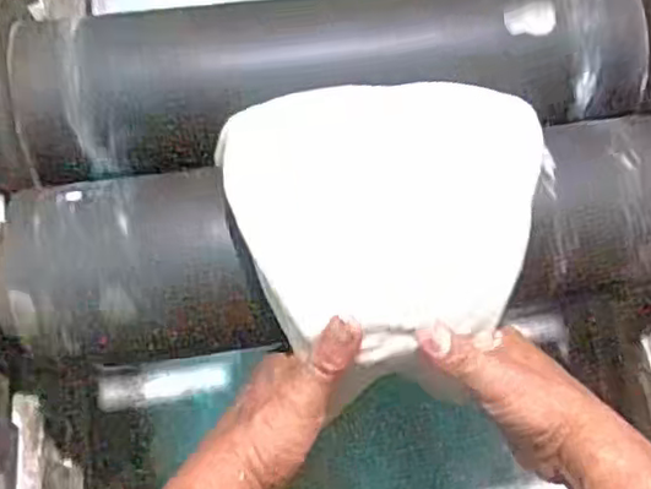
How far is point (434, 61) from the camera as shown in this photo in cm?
52.8

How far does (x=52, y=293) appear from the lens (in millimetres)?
435

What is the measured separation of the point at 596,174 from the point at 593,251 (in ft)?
0.151

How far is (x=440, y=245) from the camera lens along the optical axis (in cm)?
43.8

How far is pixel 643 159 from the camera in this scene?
0.458 metres

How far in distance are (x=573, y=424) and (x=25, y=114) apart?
1.228 ft

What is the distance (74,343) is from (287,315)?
4.71 inches

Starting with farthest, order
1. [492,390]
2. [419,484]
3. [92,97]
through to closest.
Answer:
[419,484]
[92,97]
[492,390]

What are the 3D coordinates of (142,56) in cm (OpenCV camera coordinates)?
(-11.5, -11.9, 51.2)

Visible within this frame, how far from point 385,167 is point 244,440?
0.171 metres

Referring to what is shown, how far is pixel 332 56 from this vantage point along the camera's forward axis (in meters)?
0.533

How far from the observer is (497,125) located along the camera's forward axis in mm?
452

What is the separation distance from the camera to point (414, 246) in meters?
0.437

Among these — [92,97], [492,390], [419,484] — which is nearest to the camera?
[492,390]

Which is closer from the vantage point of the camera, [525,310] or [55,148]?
[55,148]

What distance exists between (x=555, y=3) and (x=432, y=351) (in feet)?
0.831

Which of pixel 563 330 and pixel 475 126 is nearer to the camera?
pixel 475 126

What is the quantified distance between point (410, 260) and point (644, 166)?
0.154 metres

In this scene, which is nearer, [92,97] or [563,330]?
[92,97]

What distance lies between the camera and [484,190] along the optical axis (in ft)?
1.439

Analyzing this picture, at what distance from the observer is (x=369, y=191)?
1.440ft

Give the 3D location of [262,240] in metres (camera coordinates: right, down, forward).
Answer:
(-0.033, -0.002, 0.418)

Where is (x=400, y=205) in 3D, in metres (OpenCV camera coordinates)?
(0.043, -0.022, 0.439)
